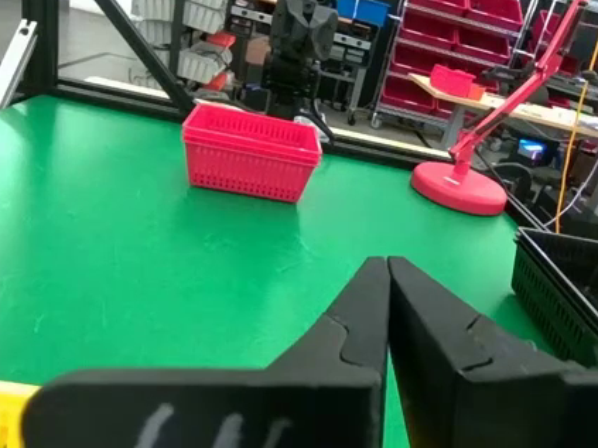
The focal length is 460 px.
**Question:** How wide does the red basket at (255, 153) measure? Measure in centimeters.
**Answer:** 13.9

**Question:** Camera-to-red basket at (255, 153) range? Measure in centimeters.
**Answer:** 48.7

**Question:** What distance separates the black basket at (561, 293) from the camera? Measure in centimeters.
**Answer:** 36.7

